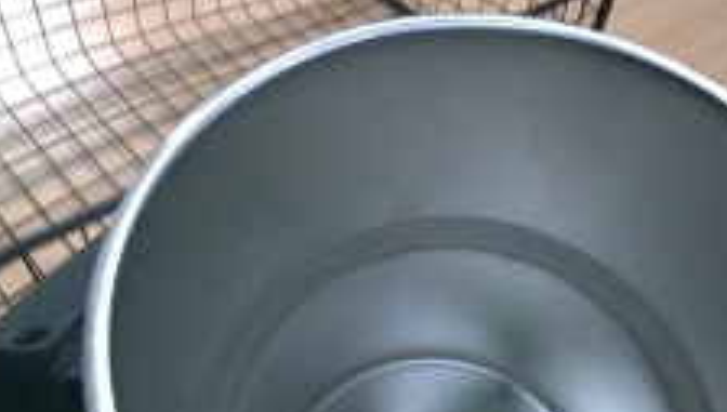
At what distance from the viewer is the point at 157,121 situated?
12.23 inches

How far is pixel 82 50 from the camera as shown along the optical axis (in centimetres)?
33.9

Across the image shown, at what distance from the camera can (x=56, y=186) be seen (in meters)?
0.282

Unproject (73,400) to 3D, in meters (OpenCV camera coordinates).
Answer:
(-0.028, 0.019, 0.071)

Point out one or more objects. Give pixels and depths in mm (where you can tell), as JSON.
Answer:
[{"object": "basket", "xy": [4, 76], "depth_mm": 327}, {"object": "empty cup", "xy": [507, 319]}]

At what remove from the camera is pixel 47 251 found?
0.261 m

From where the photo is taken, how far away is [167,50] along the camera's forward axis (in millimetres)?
344

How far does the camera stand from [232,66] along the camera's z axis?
34.0cm

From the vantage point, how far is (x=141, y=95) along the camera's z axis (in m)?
0.322

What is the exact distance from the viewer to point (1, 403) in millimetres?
70

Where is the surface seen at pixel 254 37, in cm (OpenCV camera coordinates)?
(-5.1, -8.1, 35.5)
